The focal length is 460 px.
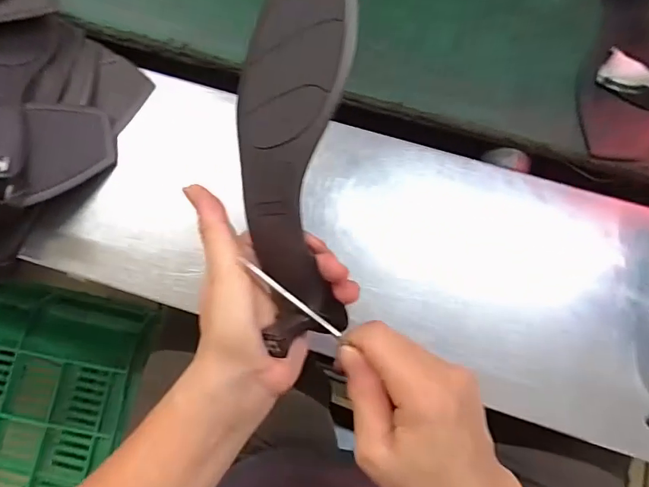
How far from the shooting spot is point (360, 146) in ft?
1.32

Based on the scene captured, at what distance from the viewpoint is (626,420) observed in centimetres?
39.5

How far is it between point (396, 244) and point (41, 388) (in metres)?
0.49

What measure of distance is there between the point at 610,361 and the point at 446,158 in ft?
0.68

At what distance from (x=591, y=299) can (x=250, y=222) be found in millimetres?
296

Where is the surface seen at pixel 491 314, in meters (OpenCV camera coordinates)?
(0.132, 0.056, 0.388)

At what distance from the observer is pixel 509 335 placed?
38.6cm

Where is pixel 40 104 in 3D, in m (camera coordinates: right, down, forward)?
(-0.237, -0.116, 0.356)

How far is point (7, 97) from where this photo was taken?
1.112ft

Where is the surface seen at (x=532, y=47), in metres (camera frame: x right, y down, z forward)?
(0.208, -0.198, 0.469)

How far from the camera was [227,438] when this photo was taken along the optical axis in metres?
0.27

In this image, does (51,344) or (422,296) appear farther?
(51,344)

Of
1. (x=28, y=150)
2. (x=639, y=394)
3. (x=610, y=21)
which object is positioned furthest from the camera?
(x=610, y=21)

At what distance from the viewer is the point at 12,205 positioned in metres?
0.33

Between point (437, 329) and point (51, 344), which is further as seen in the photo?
point (51, 344)

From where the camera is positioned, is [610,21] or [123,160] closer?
[123,160]

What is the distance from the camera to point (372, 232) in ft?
1.29

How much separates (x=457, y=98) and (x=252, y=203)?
0.27 metres

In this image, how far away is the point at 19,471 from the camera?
0.55 m

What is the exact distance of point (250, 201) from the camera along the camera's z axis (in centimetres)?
27.1

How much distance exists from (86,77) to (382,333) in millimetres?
338

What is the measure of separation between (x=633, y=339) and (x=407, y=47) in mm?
319

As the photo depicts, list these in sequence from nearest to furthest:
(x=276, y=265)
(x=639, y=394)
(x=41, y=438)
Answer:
(x=276, y=265), (x=639, y=394), (x=41, y=438)
